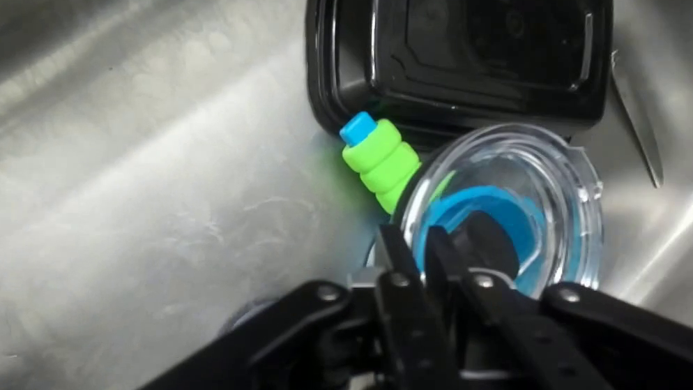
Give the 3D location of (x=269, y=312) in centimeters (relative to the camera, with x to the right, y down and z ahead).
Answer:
(-1.7, 2.6, 11.2)

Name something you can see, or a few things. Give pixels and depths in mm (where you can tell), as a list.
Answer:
- black dish [491,36]: 323 mm
- thin metal utensil [637,122]: 444 mm
- blue container [497,201]: 198 mm
- clear round lid [589,225]

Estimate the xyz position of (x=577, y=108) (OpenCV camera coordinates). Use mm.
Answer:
(156, -59, 354)

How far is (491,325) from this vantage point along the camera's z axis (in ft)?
0.355

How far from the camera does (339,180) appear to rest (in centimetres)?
33.8

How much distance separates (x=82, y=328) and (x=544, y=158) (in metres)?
0.252

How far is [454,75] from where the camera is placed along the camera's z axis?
31.7 cm

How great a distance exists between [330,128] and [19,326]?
0.210m

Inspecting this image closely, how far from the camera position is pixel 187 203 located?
0.979 feet

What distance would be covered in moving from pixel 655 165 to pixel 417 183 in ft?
1.199

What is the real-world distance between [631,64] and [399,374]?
0.438 meters

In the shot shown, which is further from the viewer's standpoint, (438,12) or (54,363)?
(438,12)

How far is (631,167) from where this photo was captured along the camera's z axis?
1.452ft

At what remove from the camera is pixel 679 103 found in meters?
0.457

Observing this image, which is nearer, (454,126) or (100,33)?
(100,33)

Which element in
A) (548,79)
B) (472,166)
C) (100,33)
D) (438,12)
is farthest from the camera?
(548,79)

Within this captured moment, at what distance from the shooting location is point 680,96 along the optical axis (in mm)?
456

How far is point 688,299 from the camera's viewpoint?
45.4 cm
